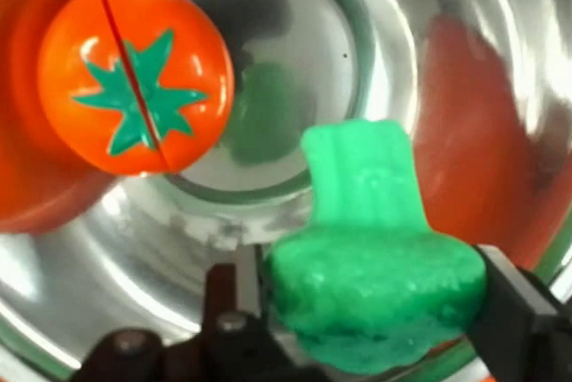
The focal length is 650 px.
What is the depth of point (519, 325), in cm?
13.6
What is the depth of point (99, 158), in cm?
19.2
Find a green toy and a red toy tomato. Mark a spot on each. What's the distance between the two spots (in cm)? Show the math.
Green toy: at (370, 283), depth ≈ 14.2 cm
Red toy tomato: at (135, 84), depth ≈ 18.1 cm
Offset across the image ≈ 7.7 cm
Depth offset = 18.1 - 14.2 = 3.9 cm
Total distance = sqrt(offset across the image^2 + depth offset^2) = sqrt(7.7^2 + 3.9^2) = 8.6 cm
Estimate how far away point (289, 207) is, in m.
0.243
